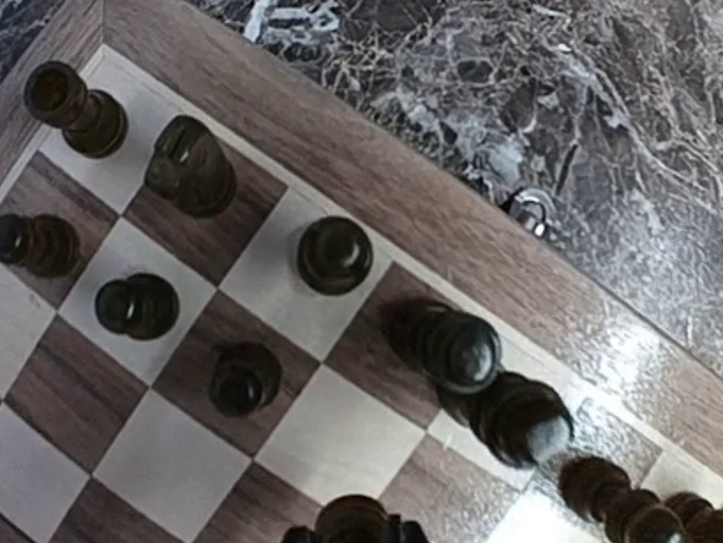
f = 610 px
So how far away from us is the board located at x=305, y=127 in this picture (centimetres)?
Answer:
14.5 centimetres
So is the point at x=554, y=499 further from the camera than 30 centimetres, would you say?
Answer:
No
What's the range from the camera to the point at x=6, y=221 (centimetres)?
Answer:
11.5 centimetres
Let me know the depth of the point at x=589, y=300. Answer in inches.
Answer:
5.8 inches
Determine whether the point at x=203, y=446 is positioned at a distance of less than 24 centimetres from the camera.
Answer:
Yes
